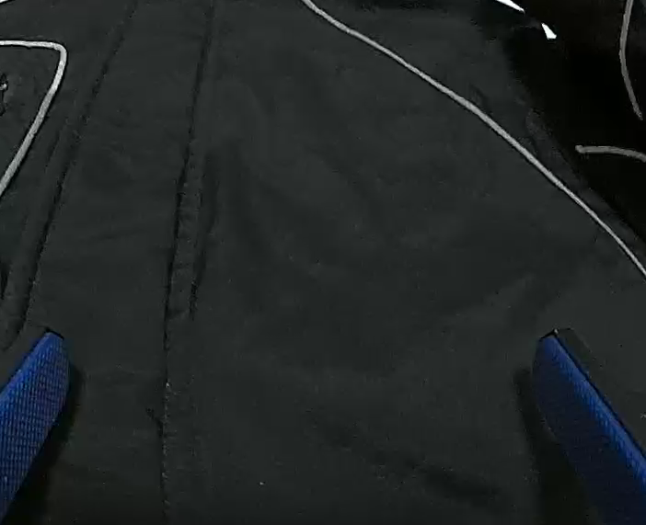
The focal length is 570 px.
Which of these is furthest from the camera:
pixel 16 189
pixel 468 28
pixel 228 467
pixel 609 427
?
pixel 468 28

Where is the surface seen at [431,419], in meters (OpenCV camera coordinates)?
(0.026, 0.039, 0.134)

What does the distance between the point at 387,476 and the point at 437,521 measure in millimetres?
16

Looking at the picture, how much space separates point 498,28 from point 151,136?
0.670 feet

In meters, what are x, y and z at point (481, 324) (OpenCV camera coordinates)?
(0.044, 0.018, 0.156)

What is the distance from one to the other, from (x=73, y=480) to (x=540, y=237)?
0.156 meters

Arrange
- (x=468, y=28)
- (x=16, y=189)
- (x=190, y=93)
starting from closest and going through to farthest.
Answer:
(x=16, y=189)
(x=190, y=93)
(x=468, y=28)

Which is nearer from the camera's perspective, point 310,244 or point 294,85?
point 310,244

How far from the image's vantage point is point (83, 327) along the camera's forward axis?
0.133m

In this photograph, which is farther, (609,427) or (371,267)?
(371,267)

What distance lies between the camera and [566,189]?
0.660 feet

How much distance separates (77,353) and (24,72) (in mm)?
134

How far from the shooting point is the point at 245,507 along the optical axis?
0.112 m

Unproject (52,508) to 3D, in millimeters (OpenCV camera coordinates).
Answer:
(-54, 53, 100)

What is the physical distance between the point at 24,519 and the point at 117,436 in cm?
2.9

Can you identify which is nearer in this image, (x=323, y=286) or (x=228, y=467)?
(x=228, y=467)

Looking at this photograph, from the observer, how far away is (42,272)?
14.0 cm

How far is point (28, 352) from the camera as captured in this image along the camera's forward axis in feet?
0.340

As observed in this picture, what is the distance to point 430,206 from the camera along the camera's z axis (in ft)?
0.610

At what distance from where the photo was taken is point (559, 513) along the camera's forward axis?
0.118 meters

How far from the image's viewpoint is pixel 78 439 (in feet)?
0.372

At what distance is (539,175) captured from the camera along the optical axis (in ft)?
0.672

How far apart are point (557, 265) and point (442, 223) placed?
4.1 cm
